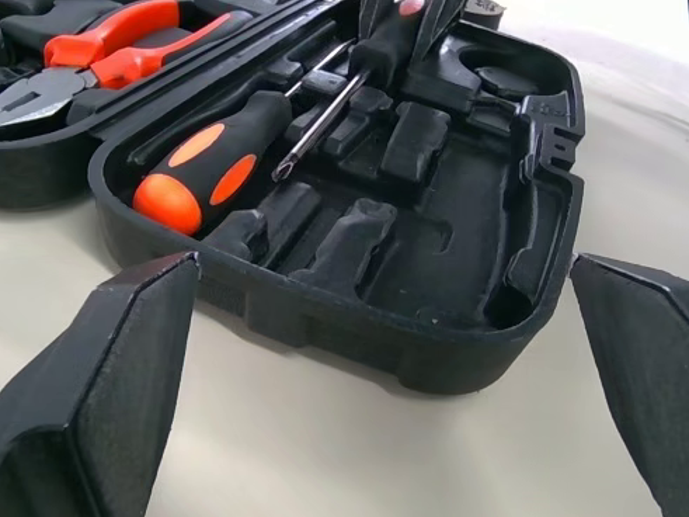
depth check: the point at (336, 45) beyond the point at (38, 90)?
yep
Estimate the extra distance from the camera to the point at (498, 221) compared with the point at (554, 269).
~4.8 cm
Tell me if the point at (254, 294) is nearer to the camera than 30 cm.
yep
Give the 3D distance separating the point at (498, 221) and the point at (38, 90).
~17.6 cm
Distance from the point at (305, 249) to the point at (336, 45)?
~15.5 cm
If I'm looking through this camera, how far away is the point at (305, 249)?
~18.4 cm
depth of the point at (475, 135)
~25.1 cm
